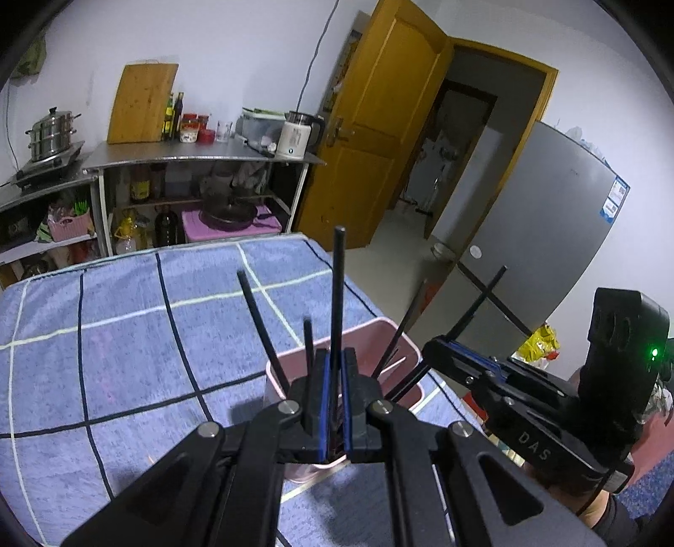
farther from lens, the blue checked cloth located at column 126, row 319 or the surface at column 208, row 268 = the surface at column 208, row 268
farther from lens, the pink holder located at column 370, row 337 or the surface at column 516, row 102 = the surface at column 516, row 102
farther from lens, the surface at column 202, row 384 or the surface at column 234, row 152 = the surface at column 234, row 152
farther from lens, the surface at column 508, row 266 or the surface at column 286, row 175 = the surface at column 286, row 175
